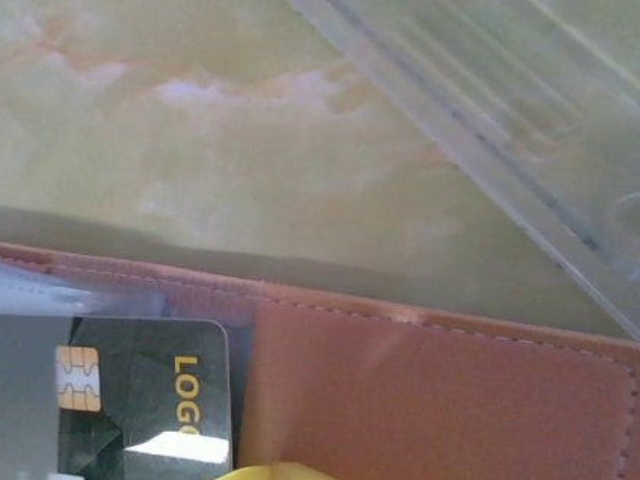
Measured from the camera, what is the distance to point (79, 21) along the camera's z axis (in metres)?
0.120

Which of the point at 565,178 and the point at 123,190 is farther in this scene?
the point at 123,190

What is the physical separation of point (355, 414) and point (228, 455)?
23 mm

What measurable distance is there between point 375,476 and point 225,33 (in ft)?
0.271

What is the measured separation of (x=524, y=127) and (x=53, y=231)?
9.2cm

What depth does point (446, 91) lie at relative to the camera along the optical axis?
0.318ft

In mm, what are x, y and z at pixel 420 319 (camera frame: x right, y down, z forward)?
(16, 13, 96)

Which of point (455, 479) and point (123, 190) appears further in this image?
point (123, 190)

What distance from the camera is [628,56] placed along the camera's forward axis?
9.0cm

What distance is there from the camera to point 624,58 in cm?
9.0

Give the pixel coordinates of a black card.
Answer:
(136, 421)

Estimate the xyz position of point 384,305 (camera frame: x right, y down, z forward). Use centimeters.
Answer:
(1.0, 1.1, 9.8)

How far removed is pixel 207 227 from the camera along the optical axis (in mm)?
109

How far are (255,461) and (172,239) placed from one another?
0.044m

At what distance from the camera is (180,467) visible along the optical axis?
0.098 m

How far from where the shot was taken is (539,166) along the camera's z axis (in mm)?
92

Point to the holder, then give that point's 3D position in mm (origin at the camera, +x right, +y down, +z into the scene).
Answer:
[438, 414], at (19, 28, 94)

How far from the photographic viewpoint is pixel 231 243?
0.107 meters
